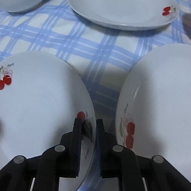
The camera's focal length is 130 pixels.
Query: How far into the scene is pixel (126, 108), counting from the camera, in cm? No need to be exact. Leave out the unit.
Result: 13
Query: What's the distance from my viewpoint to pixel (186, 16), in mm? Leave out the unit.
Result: 186
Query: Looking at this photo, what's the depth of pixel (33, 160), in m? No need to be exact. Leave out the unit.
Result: 0.07
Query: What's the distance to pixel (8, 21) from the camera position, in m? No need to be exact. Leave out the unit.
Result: 0.20
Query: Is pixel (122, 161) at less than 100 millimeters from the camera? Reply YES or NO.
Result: YES
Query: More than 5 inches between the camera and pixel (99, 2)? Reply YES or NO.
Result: YES
